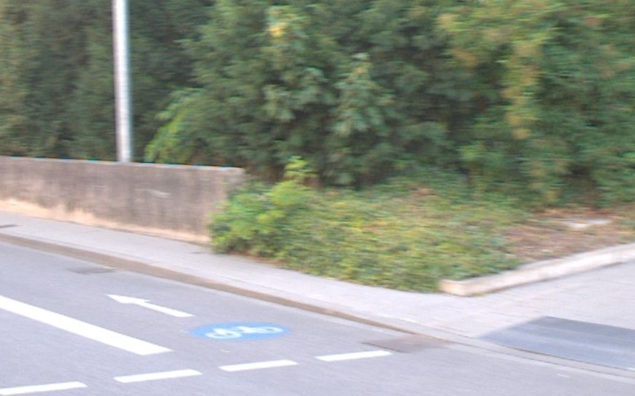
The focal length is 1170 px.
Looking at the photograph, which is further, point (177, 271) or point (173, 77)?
point (173, 77)

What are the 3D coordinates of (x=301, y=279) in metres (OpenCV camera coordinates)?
(-0.15, 0.73, 11.14)

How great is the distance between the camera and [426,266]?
10.3 meters

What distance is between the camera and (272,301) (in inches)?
410

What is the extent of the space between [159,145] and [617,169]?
612cm

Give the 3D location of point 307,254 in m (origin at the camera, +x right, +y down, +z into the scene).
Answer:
(-0.09, 0.52, 11.47)

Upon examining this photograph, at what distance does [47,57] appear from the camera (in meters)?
22.5

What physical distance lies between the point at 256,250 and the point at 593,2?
4.49 m

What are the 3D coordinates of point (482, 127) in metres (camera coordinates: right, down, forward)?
(1.83, -0.75, 12.89)

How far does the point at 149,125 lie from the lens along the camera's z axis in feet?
56.5

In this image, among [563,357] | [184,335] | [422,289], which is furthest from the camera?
[422,289]

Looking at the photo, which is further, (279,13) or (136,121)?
(136,121)

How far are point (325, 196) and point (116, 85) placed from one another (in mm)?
5643

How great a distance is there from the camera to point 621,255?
11080 millimetres

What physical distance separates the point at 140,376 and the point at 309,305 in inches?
104

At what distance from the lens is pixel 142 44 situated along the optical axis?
1748 cm

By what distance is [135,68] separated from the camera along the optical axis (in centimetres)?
1731

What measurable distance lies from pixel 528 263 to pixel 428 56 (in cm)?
298

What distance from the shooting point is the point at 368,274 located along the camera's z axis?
10.7m

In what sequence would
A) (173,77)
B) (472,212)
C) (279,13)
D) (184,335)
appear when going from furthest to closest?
(173,77)
(279,13)
(472,212)
(184,335)

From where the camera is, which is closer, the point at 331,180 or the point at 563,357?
the point at 563,357

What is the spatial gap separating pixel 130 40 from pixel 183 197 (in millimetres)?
5079

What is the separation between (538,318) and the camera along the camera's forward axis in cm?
909
